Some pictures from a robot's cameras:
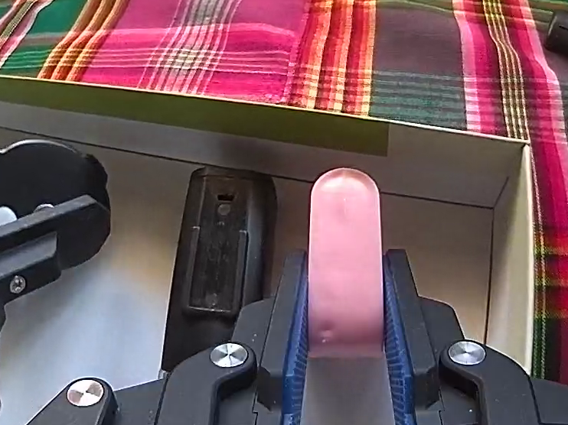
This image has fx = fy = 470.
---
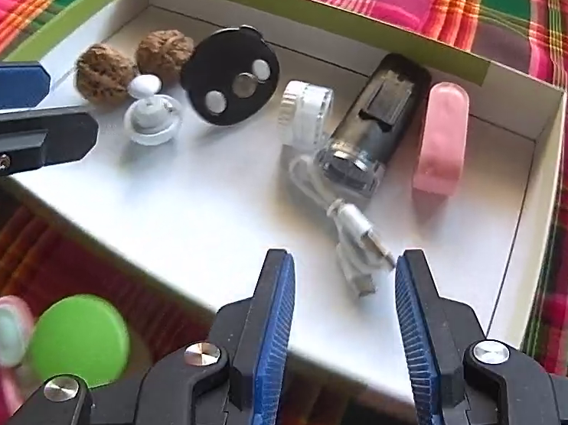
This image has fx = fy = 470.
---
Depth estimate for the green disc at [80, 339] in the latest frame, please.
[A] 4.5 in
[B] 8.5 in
[A] 4.5 in
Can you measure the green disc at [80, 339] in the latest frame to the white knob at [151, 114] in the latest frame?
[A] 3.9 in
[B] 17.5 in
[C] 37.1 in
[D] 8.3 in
[A] 3.9 in
